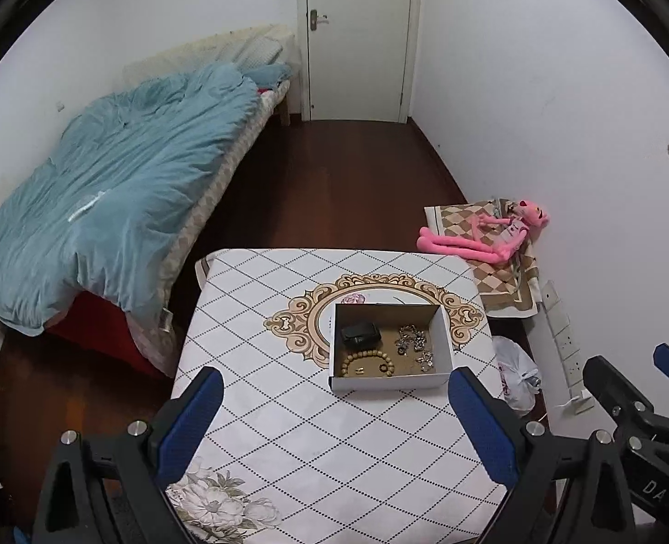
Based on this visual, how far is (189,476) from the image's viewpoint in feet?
0.98

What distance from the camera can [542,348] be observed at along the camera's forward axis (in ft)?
2.46

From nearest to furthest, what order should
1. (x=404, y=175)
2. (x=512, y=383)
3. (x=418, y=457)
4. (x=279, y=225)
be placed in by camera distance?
(x=418, y=457)
(x=512, y=383)
(x=279, y=225)
(x=404, y=175)

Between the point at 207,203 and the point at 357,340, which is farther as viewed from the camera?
the point at 207,203

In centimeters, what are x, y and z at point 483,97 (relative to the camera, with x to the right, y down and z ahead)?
(71.1, -85.0, 102.4)

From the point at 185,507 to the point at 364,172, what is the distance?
1737 millimetres

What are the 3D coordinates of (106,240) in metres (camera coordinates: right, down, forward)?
(-0.465, -0.073, 0.433)

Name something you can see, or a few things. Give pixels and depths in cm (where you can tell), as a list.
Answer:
- cardboard box (388,345): 46.2 cm
- wooden bead bracelet (369,363)

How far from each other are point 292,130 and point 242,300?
2.02 metres

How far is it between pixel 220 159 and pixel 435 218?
81.9 cm

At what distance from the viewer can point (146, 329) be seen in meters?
0.51

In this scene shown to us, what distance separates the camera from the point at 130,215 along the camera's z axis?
47.0 centimetres

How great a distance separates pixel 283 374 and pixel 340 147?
5.919 ft

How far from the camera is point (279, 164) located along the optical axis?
1714mm

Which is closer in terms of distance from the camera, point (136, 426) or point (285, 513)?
point (136, 426)

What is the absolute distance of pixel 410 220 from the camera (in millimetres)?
1368

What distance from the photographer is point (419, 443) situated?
0.35m

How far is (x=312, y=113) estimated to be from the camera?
221.7 centimetres
